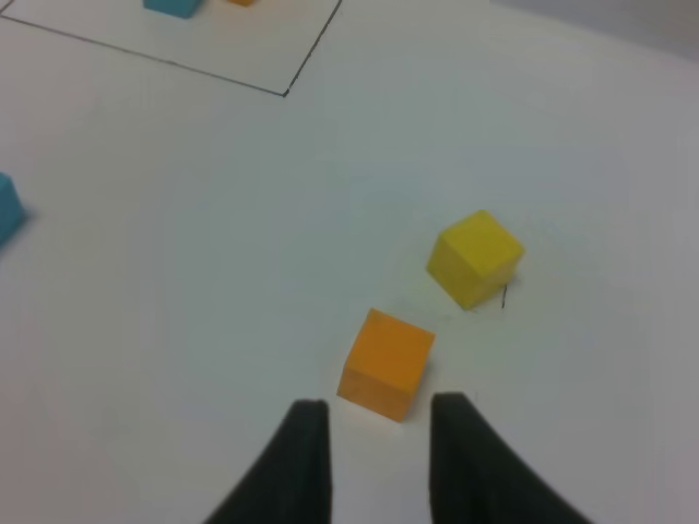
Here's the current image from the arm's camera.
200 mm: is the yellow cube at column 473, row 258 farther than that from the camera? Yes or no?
yes
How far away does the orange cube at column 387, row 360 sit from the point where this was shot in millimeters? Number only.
361
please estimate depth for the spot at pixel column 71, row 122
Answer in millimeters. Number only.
488
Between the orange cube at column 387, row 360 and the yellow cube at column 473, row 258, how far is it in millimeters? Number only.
93
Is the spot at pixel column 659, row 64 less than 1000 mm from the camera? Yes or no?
yes
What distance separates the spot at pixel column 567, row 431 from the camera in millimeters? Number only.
394
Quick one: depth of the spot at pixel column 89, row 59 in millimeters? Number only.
533
